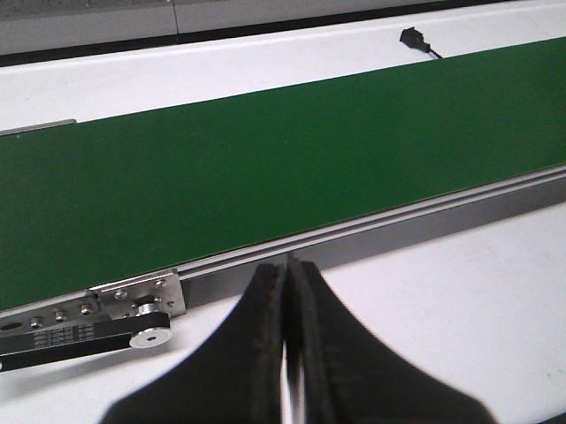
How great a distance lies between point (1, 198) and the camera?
30.5cm

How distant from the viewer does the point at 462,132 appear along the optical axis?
37.1cm

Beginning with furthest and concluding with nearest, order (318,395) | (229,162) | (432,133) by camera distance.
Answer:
(432,133)
(229,162)
(318,395)

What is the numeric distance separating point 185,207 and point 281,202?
0.069m

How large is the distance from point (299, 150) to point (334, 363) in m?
0.285

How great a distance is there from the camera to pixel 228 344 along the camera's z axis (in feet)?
0.255

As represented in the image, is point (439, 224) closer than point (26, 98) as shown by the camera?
Yes

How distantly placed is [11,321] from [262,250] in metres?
0.157

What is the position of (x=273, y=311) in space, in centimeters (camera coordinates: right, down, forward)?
(-0.2, 2.5, 9.3)

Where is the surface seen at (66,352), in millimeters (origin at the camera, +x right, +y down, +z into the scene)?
(-133, 99, 269)

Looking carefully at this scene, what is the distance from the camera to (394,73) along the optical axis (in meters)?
0.414

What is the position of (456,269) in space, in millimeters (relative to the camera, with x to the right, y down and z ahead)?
(147, 66, 371)

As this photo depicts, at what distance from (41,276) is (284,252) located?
15.7cm

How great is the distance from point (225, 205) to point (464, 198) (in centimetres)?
18.6

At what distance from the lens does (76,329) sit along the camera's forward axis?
26.7 cm

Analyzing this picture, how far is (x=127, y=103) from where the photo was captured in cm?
46.8

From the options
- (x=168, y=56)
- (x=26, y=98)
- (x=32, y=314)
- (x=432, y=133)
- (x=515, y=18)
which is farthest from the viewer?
(x=515, y=18)

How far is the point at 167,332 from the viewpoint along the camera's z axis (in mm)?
290

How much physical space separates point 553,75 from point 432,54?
16.0 centimetres

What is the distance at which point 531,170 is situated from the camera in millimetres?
349

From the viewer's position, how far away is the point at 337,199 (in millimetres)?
321

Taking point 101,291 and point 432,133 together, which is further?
point 432,133

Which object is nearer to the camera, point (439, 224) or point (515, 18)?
point (439, 224)
